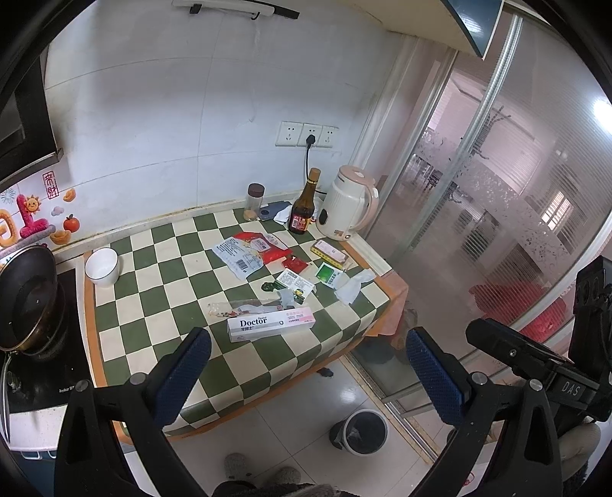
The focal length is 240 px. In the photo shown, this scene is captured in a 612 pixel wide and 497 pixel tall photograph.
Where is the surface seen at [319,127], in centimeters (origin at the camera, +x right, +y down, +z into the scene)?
(4.1, -48.2, 76.7)

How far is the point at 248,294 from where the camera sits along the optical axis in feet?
1.98

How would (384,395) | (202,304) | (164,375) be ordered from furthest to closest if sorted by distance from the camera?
(384,395), (202,304), (164,375)

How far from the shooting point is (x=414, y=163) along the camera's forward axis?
30.70 inches

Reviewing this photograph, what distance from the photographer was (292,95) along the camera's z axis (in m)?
0.61

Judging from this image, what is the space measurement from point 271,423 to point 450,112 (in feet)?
5.09

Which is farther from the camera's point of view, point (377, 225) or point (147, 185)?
point (377, 225)

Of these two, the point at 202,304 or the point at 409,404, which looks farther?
the point at 409,404

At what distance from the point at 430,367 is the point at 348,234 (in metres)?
0.78

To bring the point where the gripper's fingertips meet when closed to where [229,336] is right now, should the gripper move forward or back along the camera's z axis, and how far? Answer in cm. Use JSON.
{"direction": "forward", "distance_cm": 35.8}

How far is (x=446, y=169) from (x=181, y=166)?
0.87 metres

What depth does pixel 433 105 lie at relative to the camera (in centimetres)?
61.4

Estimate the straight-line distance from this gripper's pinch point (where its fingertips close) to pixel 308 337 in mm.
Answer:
465

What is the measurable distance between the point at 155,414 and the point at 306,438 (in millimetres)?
1245

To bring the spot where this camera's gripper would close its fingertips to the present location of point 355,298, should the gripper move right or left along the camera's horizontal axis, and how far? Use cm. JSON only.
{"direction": "right", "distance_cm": 13.8}

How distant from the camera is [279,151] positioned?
0.75 metres

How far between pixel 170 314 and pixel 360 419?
39.31 inches

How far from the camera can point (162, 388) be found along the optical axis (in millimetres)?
64

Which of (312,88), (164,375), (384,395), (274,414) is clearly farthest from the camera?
(384,395)

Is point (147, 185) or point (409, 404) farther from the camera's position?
point (409, 404)

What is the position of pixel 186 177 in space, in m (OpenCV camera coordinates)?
(-0.372, -0.247, 0.612)

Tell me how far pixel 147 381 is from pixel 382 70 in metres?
1.06

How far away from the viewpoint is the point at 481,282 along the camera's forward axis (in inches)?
26.00

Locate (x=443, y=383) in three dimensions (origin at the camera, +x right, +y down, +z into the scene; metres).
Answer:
(0.053, 0.049, 0.070)

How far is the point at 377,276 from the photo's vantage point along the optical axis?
788 millimetres

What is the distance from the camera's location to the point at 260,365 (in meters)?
0.48

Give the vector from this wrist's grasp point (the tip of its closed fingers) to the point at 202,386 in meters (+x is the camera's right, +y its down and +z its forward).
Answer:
(-0.225, 0.237, 0.275)
